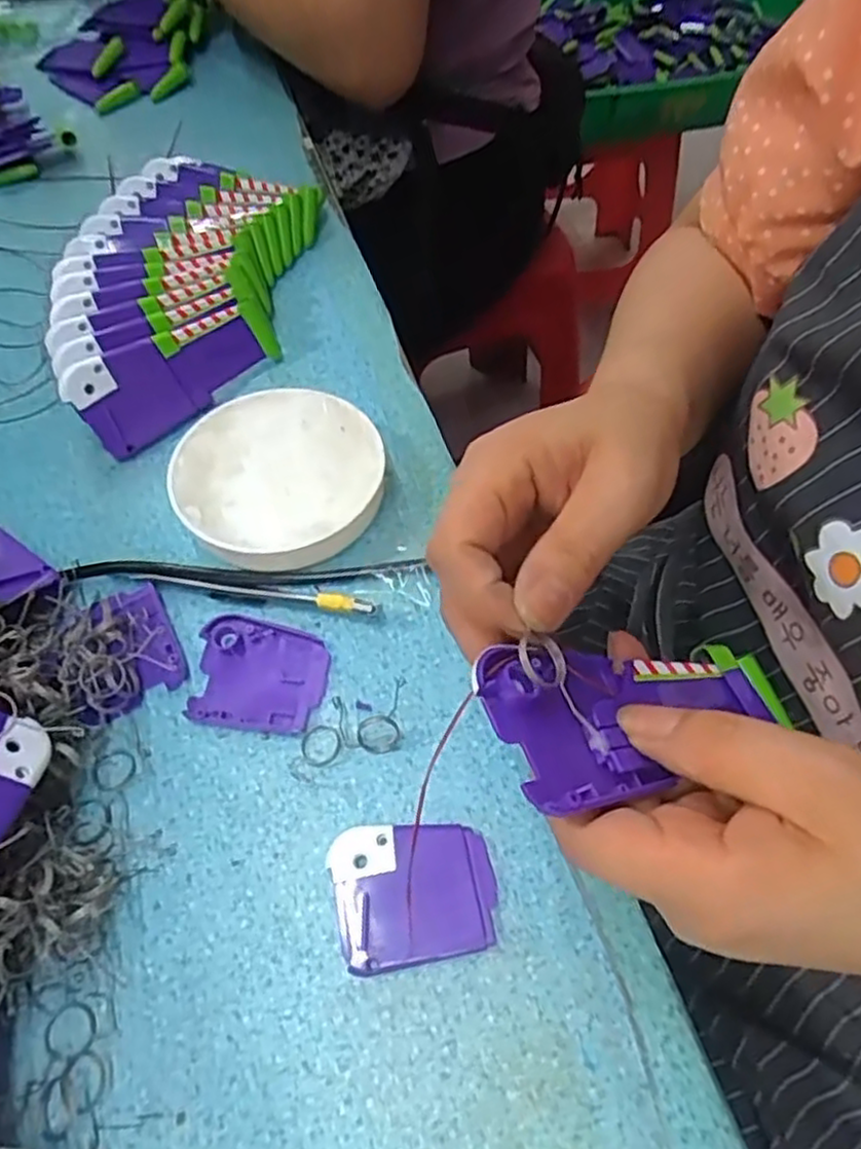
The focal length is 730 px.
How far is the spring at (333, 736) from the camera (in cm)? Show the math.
Edge pixels: (302, 761), (356, 726)
Real span ≈ 2.8 cm
Span in the image = √((356 − 302)² + (761 − 726)²) = 64 px
Depth = focal length × real span / span in the image = 730 × 2.8 / 64 = 31.9 cm
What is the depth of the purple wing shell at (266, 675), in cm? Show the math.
Edge pixels: (200, 663), (326, 688)
Real span ≈ 5.9 cm
Span in the image = √((326 − 200)² + (688 − 663)²) = 128 px
Depth = focal length × real span / span in the image = 730 × 5.9 / 128 = 33.6 cm
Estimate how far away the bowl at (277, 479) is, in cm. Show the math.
Edge pixels: (166, 477), (385, 477)
Real span ≈ 11.4 cm
Span in the image = 385 − 166 = 219 px
Depth = focal length × real span / span in the image = 730 × 11.4 / 219 = 38.0 cm
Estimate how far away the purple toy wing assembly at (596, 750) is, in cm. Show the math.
Edge pixels: (498, 738), (764, 672)
Real span ≈ 8.9 cm
Span in the image = √((764 − 498)² + (738 − 672)²) = 274 px
Depth = focal length × real span / span in the image = 730 × 8.9 / 274 = 23.7 cm
